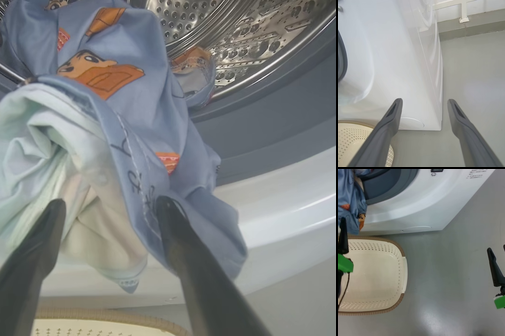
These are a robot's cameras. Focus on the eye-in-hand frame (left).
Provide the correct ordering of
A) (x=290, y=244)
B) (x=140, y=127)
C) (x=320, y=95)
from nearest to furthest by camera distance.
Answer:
(x=140, y=127)
(x=320, y=95)
(x=290, y=244)

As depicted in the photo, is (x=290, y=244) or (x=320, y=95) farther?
(x=290, y=244)

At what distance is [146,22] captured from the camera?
13.3cm

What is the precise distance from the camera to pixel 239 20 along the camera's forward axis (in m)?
0.365

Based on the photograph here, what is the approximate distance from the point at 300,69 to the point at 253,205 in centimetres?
9.9

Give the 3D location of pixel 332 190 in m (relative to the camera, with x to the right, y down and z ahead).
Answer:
(0.119, 0.016, 0.190)

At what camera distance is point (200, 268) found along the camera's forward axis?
0.067 m

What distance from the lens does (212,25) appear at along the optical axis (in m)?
0.384

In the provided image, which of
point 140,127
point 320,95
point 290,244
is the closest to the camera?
point 140,127

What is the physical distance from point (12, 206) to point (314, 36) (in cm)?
21.7

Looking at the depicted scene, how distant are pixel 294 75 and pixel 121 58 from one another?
119 mm

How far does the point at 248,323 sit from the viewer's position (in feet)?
0.184

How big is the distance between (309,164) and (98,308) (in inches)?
9.25

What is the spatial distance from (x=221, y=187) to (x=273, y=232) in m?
0.077

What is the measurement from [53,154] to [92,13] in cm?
11.2

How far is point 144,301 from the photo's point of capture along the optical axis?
0.301m

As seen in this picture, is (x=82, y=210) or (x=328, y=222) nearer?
(x=82, y=210)

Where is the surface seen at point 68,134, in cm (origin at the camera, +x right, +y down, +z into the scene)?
(-3.6, -1.2, 7.8)

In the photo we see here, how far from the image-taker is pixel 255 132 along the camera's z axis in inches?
6.19

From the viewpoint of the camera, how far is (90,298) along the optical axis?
0.792ft

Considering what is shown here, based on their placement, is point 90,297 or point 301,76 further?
point 90,297

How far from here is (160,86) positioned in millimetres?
114

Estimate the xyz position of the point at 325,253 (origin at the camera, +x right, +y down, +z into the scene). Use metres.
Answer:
(0.167, 0.092, 0.277)
